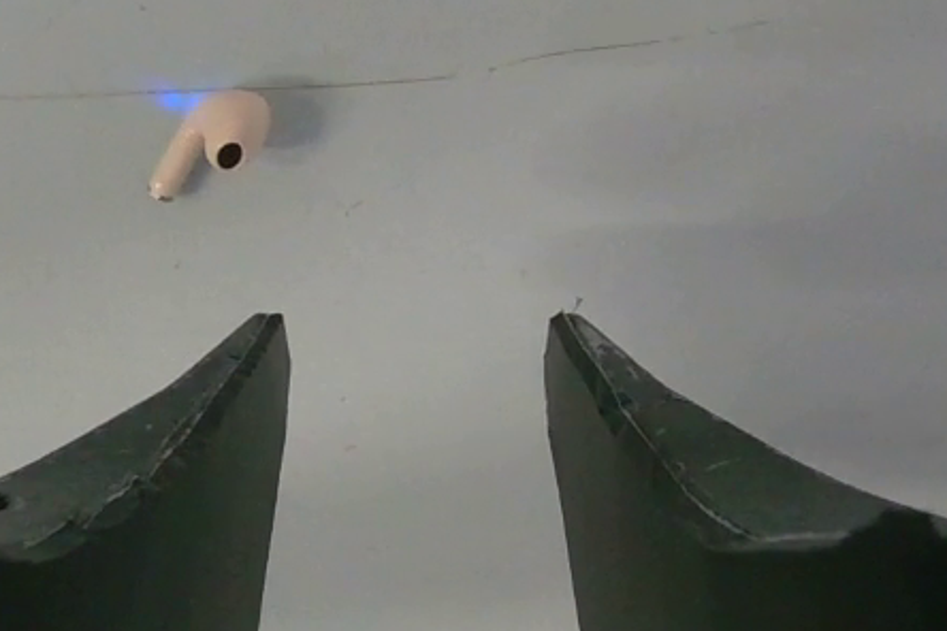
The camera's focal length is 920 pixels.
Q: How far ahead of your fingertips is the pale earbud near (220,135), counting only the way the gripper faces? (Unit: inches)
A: 2
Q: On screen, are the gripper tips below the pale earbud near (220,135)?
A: yes
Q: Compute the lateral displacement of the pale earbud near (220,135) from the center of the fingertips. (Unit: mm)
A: left by 41
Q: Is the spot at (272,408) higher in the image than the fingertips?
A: no
